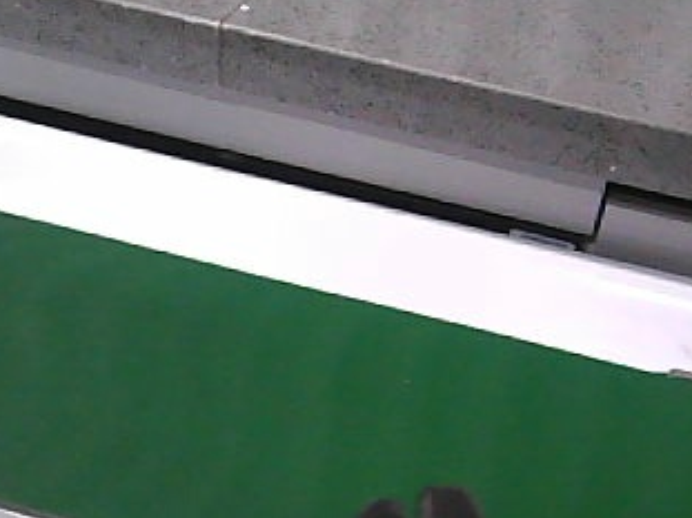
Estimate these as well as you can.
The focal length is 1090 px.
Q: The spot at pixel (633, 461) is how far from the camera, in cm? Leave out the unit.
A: 39.1
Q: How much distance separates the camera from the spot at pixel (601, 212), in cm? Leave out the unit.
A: 61.8
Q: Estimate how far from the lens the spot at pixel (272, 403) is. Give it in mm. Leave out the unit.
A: 403
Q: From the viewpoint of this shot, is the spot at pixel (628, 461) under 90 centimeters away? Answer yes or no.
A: yes
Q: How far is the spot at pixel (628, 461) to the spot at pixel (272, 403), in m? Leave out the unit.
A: 0.131
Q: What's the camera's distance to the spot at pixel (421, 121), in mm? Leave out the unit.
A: 599
